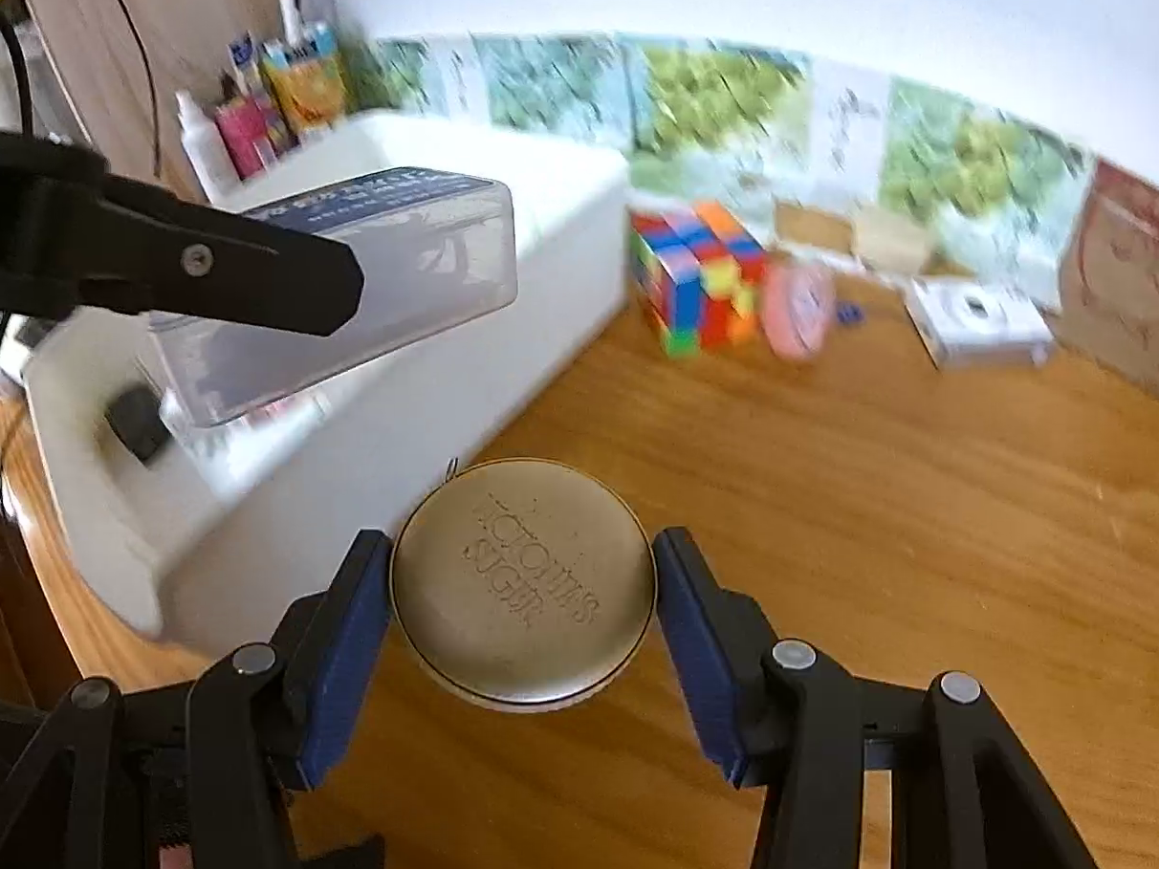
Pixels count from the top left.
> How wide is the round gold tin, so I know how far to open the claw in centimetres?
5.1
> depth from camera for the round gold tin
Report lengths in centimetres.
10.8
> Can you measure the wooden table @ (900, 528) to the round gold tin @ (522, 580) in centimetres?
20.2
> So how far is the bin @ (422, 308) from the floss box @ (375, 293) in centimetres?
1.2
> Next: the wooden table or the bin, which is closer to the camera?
bin
